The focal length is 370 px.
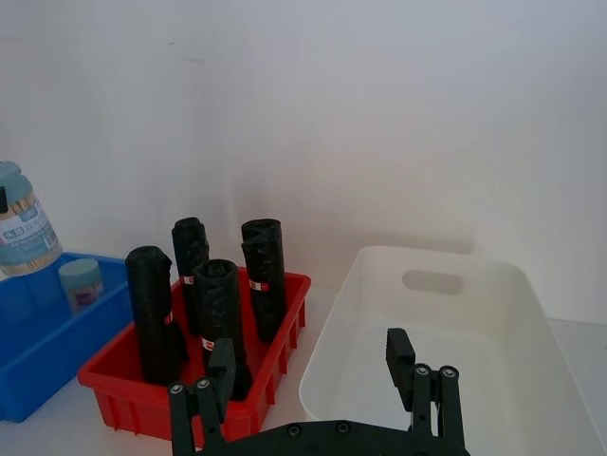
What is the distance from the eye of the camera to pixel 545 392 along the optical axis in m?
0.316

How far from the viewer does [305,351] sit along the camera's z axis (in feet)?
1.561

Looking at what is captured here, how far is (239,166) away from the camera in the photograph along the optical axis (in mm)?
584

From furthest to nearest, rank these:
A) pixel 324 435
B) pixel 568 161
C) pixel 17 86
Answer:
pixel 17 86 → pixel 568 161 → pixel 324 435

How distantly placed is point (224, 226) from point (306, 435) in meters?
0.544

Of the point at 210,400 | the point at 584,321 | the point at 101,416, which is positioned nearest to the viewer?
the point at 210,400

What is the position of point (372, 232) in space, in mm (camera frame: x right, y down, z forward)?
(106, 6, 564)

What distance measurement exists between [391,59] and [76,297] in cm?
52.4

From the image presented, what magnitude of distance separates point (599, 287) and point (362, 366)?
0.343 meters

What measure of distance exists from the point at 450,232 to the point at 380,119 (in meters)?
0.186

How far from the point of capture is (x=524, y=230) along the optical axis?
497 mm

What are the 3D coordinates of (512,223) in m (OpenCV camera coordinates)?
(0.283, -0.006, 0.498)

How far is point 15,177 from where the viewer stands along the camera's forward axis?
0.931ft

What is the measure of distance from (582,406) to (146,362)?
0.388m

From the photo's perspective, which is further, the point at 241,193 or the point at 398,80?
the point at 241,193

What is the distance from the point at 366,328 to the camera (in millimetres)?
499

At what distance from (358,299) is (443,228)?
16.3 centimetres

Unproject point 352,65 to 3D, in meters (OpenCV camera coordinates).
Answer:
(0.065, -0.211, 0.480)

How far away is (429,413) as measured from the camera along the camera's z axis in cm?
12.7

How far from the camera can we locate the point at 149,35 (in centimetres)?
54.1

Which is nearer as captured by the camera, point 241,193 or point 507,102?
point 507,102

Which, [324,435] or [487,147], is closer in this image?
[324,435]

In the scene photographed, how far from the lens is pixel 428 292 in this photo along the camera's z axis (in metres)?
0.493
